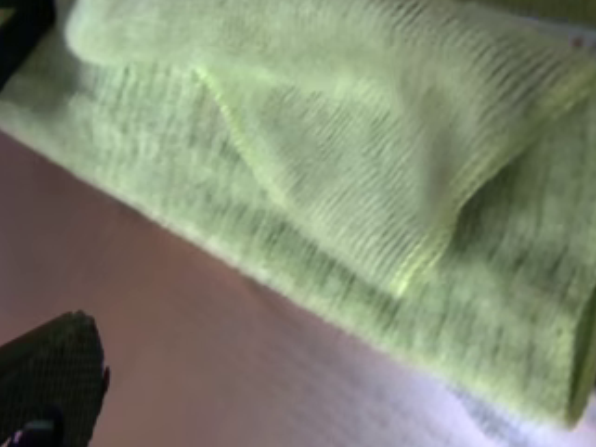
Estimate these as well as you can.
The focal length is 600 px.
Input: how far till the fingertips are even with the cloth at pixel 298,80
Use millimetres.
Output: About 77 mm
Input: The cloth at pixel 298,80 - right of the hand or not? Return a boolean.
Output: False
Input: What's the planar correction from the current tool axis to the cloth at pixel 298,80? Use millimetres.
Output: Left 23 mm, then up 20 mm
